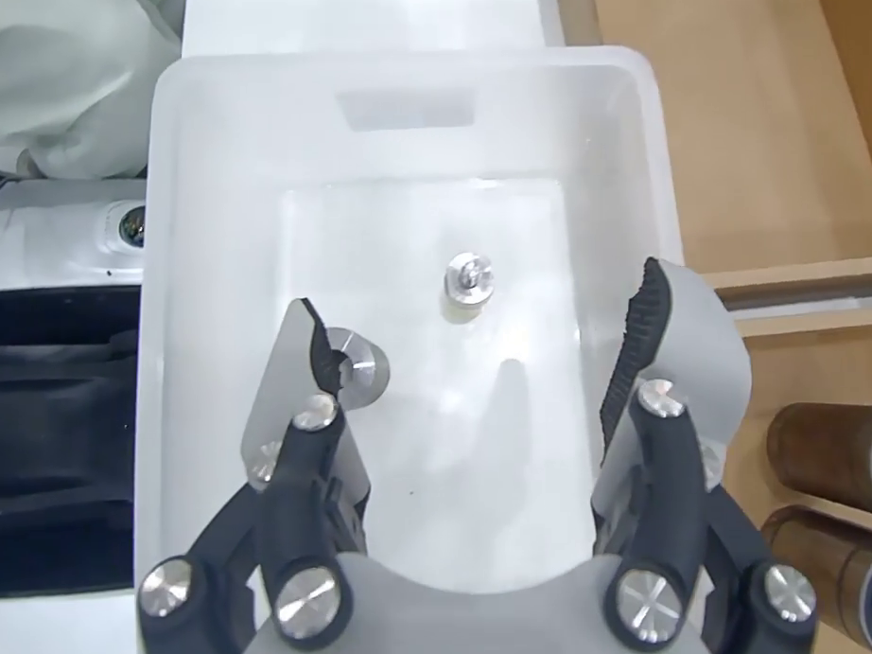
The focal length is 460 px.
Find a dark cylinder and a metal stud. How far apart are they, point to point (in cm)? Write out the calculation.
Dark cylinder: at (857, 449), depth ≈ 19.7 cm
Metal stud: at (472, 283), depth ≈ 21.2 cm
Difference across the image ≈ 19.2 cm
Depth difference = 21.2 - 19.7 = 1.5 cm
Straight-line distance = √(difference across the image² + depth difference²) = √(19.2² + 1.5²) = 19.3 cm
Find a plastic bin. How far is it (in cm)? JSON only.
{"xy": [403, 64], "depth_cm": 18.3}
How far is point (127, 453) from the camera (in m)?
0.522
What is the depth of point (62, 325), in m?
0.532
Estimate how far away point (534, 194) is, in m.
0.271
